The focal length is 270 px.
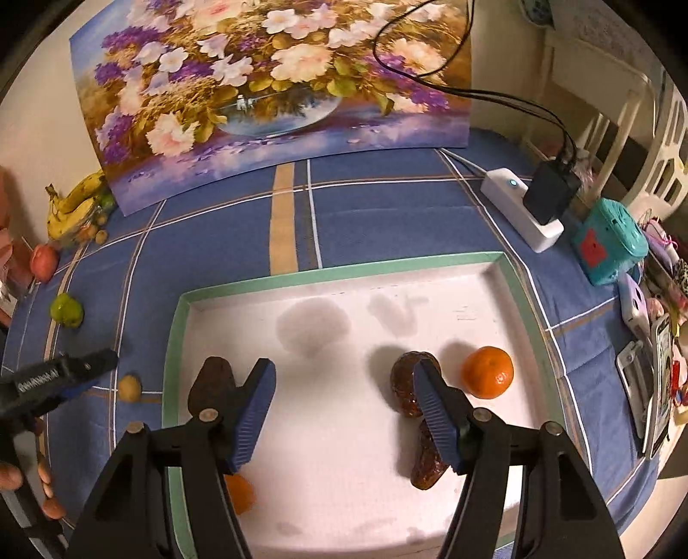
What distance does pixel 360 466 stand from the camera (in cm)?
15.7

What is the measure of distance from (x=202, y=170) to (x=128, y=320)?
23.4 cm

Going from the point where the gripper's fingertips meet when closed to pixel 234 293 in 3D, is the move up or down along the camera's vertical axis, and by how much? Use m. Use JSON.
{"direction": "up", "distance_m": 0.037}

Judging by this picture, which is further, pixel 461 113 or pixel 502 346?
pixel 461 113

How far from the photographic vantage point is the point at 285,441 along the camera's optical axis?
169mm

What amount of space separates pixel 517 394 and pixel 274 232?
276 mm

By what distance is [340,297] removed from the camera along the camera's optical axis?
0.23 meters

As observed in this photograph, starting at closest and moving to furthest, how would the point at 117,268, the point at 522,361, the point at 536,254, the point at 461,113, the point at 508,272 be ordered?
the point at 522,361 < the point at 508,272 < the point at 536,254 < the point at 117,268 < the point at 461,113

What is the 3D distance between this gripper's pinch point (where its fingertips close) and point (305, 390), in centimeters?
7.5

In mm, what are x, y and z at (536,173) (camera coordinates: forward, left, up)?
(199, -203, 126)

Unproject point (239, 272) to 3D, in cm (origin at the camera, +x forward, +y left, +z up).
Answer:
(24.4, 10.0, 2.1)

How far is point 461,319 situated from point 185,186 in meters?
0.41

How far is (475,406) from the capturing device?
6.74 inches

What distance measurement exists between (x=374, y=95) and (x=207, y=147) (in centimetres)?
24.1

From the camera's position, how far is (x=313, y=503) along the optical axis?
14.4 centimetres

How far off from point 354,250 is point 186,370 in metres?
0.19

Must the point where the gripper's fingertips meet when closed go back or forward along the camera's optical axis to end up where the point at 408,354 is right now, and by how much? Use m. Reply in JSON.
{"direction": "forward", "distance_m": 0.042}

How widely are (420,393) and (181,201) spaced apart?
1.289ft

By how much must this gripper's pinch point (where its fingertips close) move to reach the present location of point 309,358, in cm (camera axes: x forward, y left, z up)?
(7.2, 2.7, -1.3)

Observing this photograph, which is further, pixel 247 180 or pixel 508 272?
pixel 247 180

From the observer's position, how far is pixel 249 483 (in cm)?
15.1

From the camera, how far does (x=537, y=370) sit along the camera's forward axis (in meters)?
0.17

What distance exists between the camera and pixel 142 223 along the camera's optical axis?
0.31 meters

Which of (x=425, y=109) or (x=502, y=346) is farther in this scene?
(x=425, y=109)

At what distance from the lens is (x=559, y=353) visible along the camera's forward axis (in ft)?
0.59

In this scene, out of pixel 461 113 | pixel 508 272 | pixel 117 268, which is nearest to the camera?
pixel 508 272

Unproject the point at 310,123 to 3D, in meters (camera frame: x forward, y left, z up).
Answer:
(0.301, 0.043, 0.232)
